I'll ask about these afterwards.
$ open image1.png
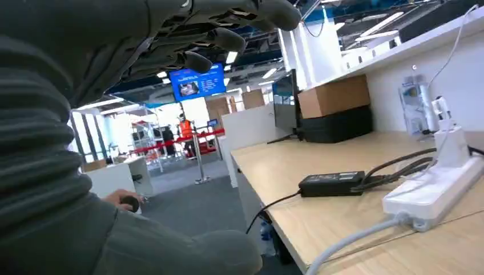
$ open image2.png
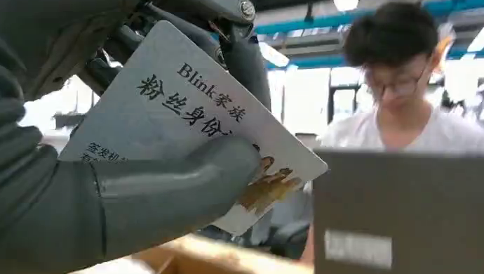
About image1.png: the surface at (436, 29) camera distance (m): 0.457
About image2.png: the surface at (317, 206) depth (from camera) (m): 0.306
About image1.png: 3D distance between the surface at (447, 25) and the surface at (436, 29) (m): 0.022
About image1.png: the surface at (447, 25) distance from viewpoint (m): 0.436
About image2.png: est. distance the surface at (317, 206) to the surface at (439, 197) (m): 0.107
